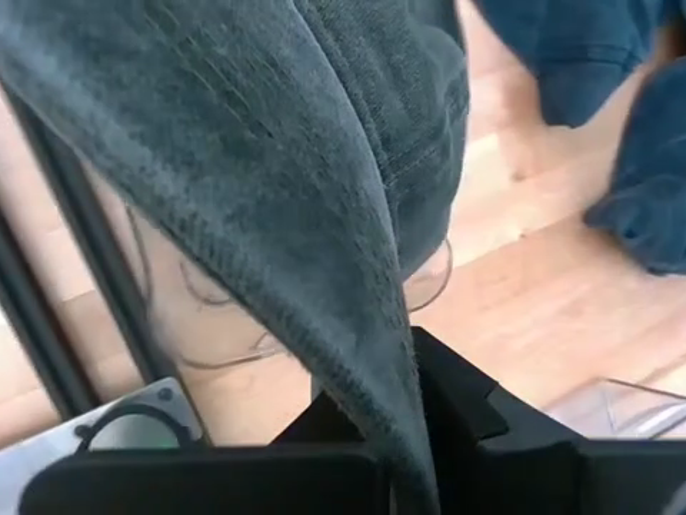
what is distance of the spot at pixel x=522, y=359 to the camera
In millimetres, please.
416 mm
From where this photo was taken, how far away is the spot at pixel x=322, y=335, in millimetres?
63 mm
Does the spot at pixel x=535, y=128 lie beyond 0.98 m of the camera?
no
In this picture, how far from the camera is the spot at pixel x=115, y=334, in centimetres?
31.3 cm
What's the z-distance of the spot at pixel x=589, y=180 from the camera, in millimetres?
422 mm
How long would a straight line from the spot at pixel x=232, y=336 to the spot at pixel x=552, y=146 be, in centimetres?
31.7 cm
